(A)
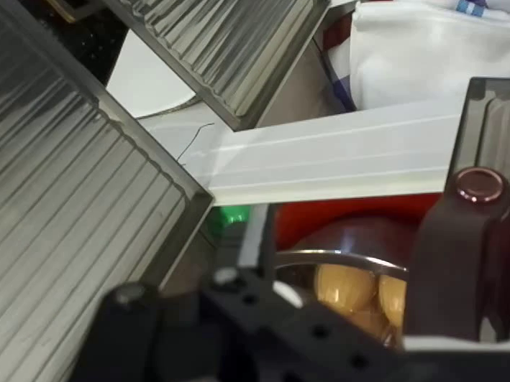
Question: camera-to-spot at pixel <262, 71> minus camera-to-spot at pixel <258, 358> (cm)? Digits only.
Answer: 34.7

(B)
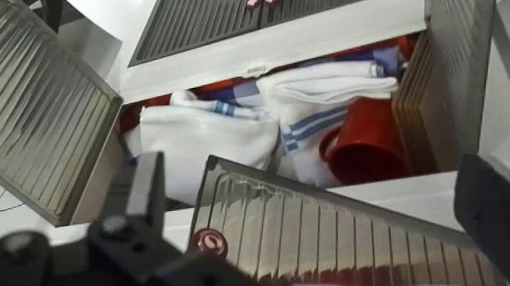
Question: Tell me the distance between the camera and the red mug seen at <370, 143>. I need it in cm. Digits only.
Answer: 55.1

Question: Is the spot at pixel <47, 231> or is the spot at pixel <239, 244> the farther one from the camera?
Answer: spot at pixel <47, 231>

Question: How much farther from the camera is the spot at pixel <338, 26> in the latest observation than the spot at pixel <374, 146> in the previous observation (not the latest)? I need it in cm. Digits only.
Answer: 29.1

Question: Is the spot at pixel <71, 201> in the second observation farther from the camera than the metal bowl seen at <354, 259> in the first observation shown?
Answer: Yes.

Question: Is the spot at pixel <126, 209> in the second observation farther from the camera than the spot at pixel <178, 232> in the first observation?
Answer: No.

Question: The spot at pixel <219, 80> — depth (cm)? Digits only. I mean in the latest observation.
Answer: 63.0

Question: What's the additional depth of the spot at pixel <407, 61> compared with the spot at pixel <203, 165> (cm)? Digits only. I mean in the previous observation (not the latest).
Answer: 7.7

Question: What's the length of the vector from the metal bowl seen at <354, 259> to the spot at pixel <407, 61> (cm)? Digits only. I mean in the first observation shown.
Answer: 27.2

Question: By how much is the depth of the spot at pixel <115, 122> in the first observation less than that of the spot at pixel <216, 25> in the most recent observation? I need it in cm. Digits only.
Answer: 37.2

